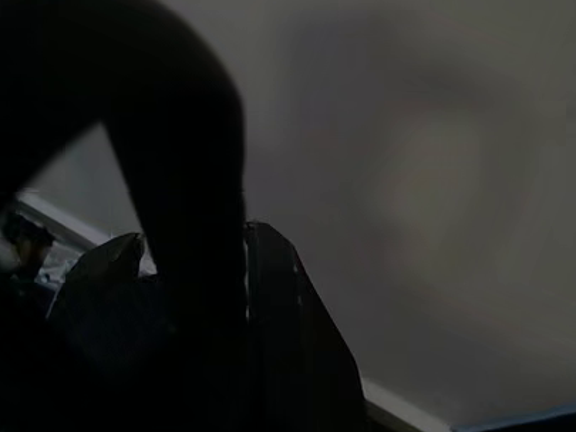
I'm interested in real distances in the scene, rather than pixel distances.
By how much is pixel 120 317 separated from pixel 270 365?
0.069 ft

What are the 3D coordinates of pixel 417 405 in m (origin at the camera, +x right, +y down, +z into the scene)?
(0.110, 0.161, 0.522)

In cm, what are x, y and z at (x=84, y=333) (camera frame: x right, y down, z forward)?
(-2.5, 1.4, 7.1)

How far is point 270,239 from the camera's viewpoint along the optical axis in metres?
0.09

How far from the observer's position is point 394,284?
34.5 cm

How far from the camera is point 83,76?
51 millimetres

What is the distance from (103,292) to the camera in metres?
0.08

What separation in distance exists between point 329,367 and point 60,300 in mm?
36

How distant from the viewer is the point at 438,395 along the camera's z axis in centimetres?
47.8

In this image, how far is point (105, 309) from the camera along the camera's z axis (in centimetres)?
7.6

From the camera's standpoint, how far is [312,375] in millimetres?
67

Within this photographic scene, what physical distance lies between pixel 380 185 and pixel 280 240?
7.17 inches

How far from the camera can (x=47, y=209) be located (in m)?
0.65

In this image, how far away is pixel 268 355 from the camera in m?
0.07

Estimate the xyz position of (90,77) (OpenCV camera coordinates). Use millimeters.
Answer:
(-18, -13, 51)
